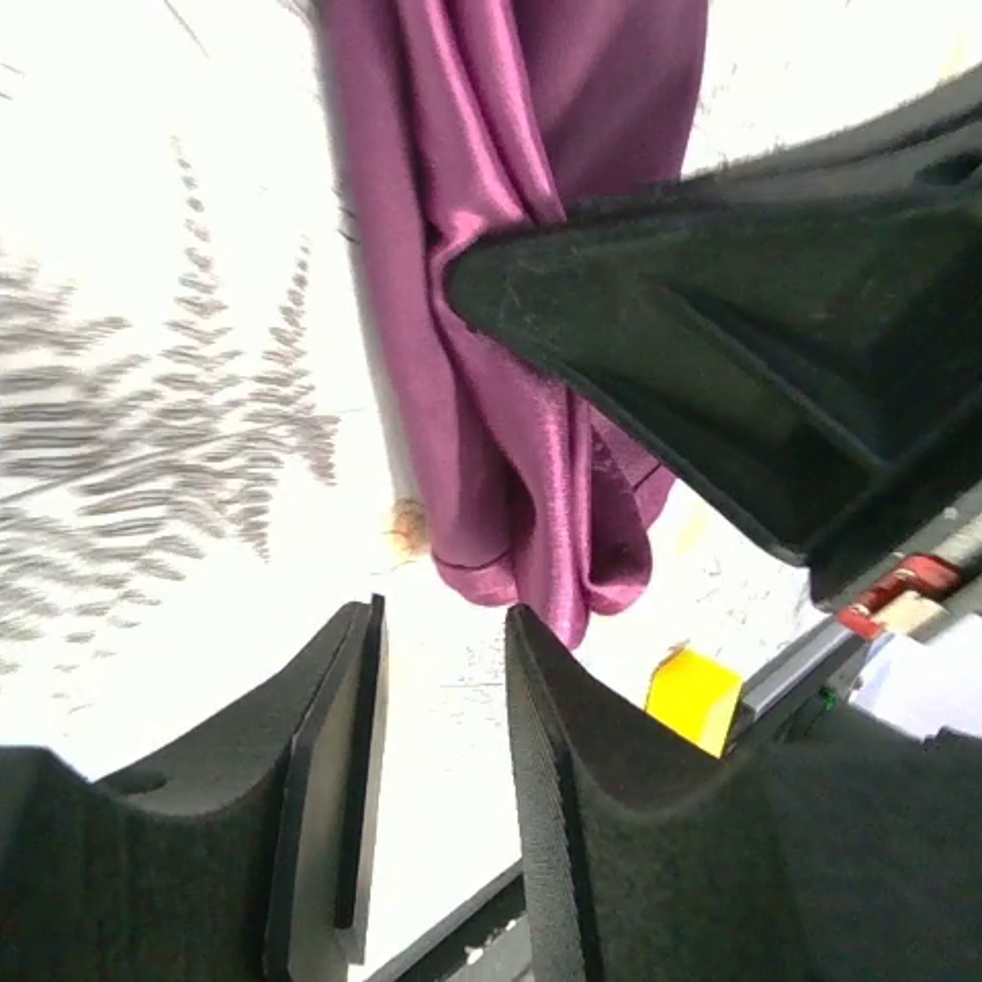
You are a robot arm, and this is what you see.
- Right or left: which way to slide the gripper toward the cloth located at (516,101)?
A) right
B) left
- A) right
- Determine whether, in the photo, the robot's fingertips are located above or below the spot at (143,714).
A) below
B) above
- B) above
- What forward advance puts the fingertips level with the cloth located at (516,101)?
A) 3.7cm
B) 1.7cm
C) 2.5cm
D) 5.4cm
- D) 5.4cm
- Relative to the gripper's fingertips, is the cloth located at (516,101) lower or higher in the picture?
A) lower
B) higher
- B) higher
